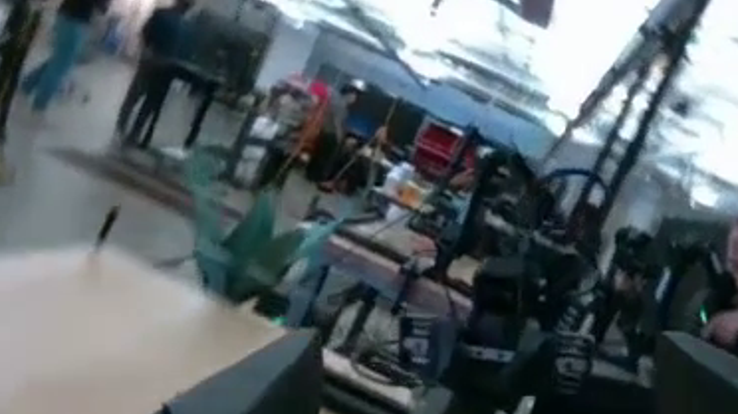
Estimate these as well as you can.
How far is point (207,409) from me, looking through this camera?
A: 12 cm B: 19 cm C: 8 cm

C

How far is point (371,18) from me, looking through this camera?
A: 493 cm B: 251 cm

A

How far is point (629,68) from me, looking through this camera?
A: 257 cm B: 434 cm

B

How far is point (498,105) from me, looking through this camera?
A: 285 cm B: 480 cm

B

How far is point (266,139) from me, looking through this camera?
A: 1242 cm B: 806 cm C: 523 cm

C

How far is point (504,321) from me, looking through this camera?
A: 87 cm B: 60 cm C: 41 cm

B

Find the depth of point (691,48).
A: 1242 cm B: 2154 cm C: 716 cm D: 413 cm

D

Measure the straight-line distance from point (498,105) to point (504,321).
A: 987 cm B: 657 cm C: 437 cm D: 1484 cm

C

